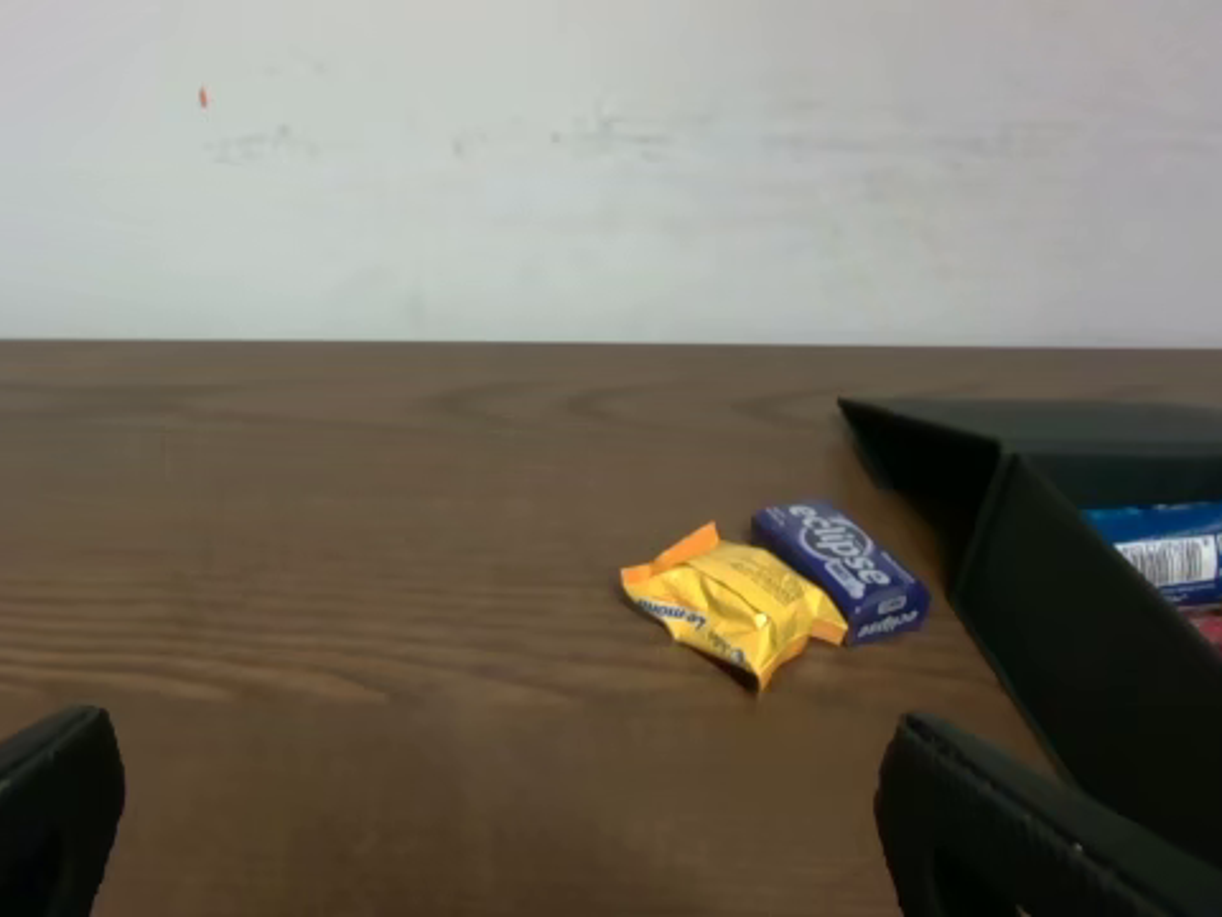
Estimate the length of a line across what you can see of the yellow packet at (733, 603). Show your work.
True size ≈ 5.0 cm
Endpoints: (700, 649), (769, 554)
Size in pixels = √((769 − 700)² + (649 − 554)²) = 117 px
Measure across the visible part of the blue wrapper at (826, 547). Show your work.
True size ≈ 7.2 cm
Endpoints: (787, 504), (900, 629)
Size in pixels = √((900 − 787)² + (629 − 504)²) = 169 px
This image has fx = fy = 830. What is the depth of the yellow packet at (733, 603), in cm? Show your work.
Distance = focal length × true size / size in pixels = 830 × 5.0 / 117 = 35.5 cm
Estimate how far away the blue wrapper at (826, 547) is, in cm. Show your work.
Distance = focal length × true size / size in pixels = 830 × 7.2 / 169 = 35.4 cm
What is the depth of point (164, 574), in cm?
38.4
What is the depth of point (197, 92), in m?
0.533
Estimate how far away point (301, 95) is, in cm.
53.2
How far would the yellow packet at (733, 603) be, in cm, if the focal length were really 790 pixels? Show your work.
Distance = focal length × true size / size in pixels = 790 × 5.0 / 117 = 33.8 cm
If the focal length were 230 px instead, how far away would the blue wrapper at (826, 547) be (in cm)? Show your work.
Distance = focal length × true size / size in pixels = 230 × 7.2 / 169 = 9.8 cm
